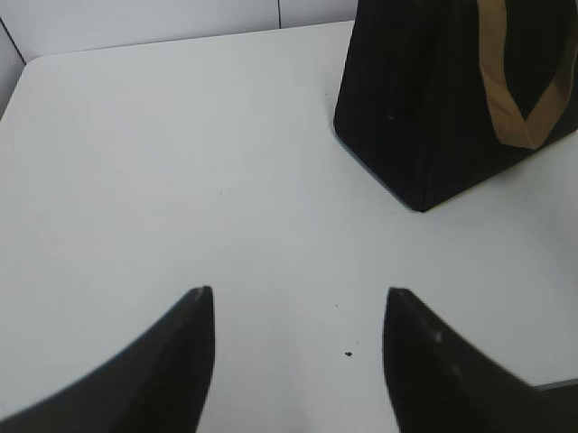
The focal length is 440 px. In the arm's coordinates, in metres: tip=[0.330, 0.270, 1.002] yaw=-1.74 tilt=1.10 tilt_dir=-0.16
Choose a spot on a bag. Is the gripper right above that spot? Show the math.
Bag: at (433, 99)
Spot straight below the gripper: below the image
Error right in the image: about 0.105 m
Error up in the image: about 0.237 m
Image right, in the arm's axes = (cos(yaw), sin(yaw)) = (cos(-1.74), sin(-1.74)) = (-0.168, -0.986)
Image up, in the arm's axes = (-sin(yaw), cos(yaw)) = (0.986, -0.168)
Move = error right * image right + error up * image up = 0.105 * (-0.168, -0.986) + 0.237 * (0.986, -0.168) = (0.216, -0.143) m
New position = tip + move = (0.330, 0.270) + (0.216, -0.143) = (0.546, 0.127) m
Distance to move = sqrt(0.216^2 + (-0.143)^2) = 0.259 m
Lined up (within 0.02 m)? 0.259 >= 0.02, so no
